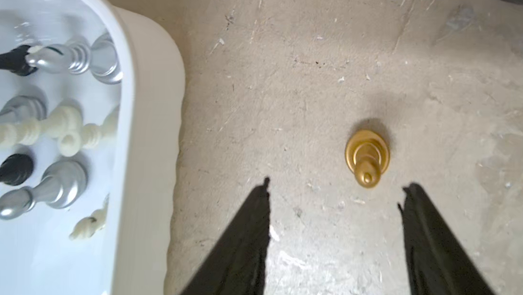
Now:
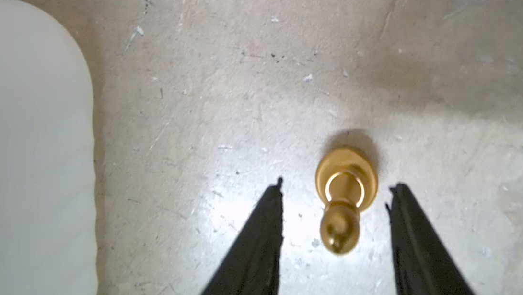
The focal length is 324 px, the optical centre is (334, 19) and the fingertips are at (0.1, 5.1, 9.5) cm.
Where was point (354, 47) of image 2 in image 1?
[374, 59]
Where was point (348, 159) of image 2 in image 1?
[369, 135]
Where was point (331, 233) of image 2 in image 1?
[361, 172]
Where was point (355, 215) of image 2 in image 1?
[378, 167]
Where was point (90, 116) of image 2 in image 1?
[180, 104]
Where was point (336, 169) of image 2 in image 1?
[360, 142]
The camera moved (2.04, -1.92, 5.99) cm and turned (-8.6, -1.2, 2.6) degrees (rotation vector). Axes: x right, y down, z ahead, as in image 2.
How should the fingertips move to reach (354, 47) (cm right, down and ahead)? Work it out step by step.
Match in image 1: (374, 59)
Lens distortion: small
Without the rotation = (374, 59) rotated by (8.6, 1.2, -2.6) degrees = (381, 8)
Disparity in y = 8 − 47 = -39 px
Pixels from centre = 8 − 19 = -11 px
Depth = (focal length × move down − pixels from centre × move ahead) ÷ disparity = (324 × (-1.92) − (-11) × 5.99) ÷ (-39) = (-622.08 − (-65.89)) ÷ (-39) = -556.19 ÷ (-39) = 14.3 cm
Right of the camera = (x − centre x) × depth ÷ focal length = (354 − 334) × 14.3 ÷ 324 = 0.9 cm
Down from the camera = (y − centre y) × depth ÷ focal length = (47 − 19) × 14.3 ÷ 324 = 1.2 cm
Offset = (right, down, depth) − fingertips = (0.9, 1.2, 14.3) − (0.1, 5.1, 9.5) = (0.8, -3.9, 4.8) cm
Would closing now pinch that exact spot? no
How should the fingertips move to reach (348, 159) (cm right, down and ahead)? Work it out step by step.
Match in image 1: (369, 135)
Lens distortion: small
Without the rotation = (369, 135) rotated by (8.6, 1.2, -2.6) degrees = (378, 81)
Disparity in y = 81 − 159 = -78 px
Pixels from centre = 81 − 19 = 62 px
Depth = (focal length × move down − pixels from centre × move ahead) ÷ disparity = (324 × (-1.92) − 62 × 5.99) ÷ (-78) = (-622.08 − 371.38) ÷ (-78) = -993.46 ÷ (-78) = 12.7 cm
Right of the camera ≈ 0.6 cm
Down from the camera ≈ 5.1 cm
Offset = (right, down, depth) − fingertips = (0.6, 5.1, 12.7) − (0.1, 5.1, 9.5) = (0.5, 0.0, 3.2) cm
Would closing now pinch that exact spot? no
